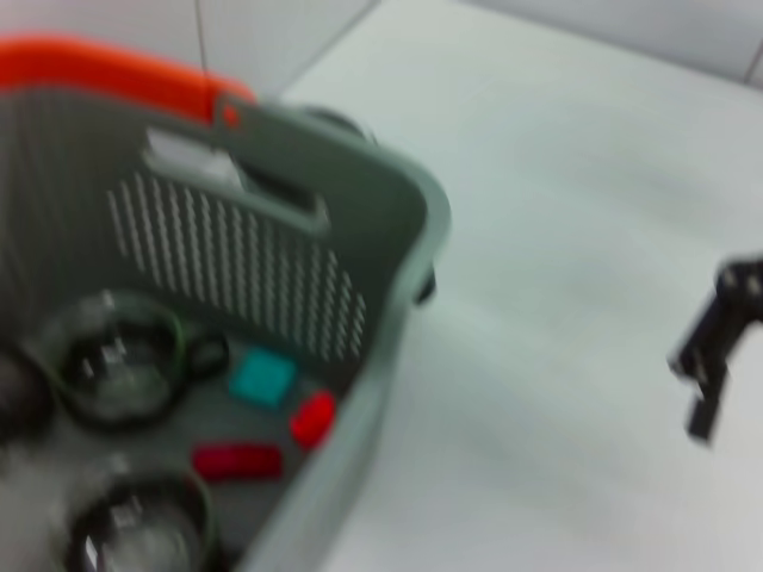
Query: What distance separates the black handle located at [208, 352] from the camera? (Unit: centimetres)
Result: 45 cm
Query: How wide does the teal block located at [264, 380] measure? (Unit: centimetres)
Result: 3 cm
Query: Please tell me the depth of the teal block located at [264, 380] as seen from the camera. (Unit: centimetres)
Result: 44 cm
